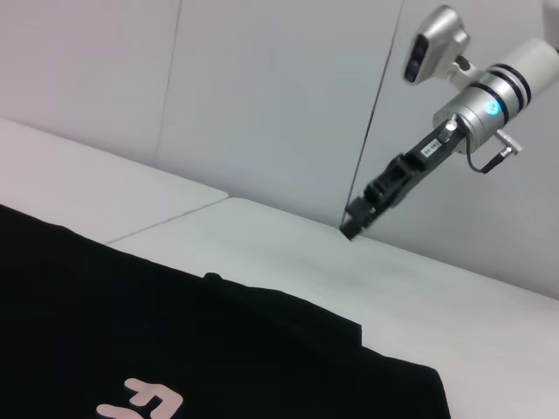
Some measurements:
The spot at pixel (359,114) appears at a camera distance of 80.0 cm.
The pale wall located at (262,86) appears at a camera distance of 83.8 cm.
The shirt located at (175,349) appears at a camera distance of 43.0 cm.
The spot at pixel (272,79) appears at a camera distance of 83.0 cm.
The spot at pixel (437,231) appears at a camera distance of 80.7 cm.
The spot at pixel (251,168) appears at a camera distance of 87.8 cm.
